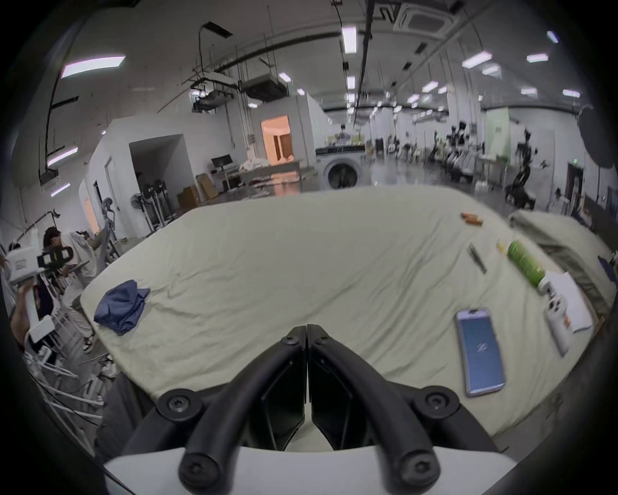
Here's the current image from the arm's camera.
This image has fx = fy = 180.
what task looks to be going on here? Probably a tabletop manipulation task, with the open gripper over a covered surface, though the target object isn't clear.
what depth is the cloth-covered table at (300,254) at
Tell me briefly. Somewhere near 0.50 meters.
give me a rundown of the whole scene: A black gripper points at a surface covered in a wrinkled pale green sheet, with a crumpled dark blue cloth on the left and a phone, a green bottle and other small items on the right. Behind it is a big room with white walls, ceiling lights and ducts, a washing-machine-like appliance and assorted equipment. A person is partly visible at the left edge.
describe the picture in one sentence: A wide-angle view from behind a black two-finger gripper shows a pale green covered surface with a few small items on it, inside a large industrial-looking room.
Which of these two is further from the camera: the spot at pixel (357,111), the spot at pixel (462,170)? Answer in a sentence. The spot at pixel (357,111) is more distant.
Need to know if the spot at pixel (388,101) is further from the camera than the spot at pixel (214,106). Yes.
